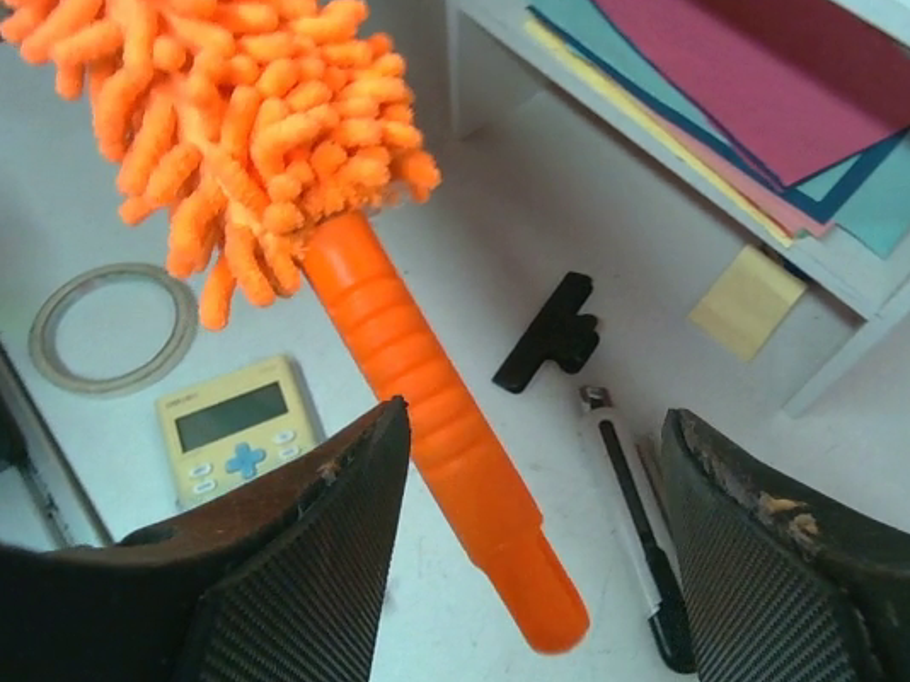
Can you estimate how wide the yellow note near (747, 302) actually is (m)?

0.050 m

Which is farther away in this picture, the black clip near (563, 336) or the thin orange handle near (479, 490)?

the black clip

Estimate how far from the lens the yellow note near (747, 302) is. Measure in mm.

465 mm

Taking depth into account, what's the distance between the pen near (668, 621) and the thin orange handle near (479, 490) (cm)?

22.0 cm

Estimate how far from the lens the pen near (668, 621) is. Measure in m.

0.352 m

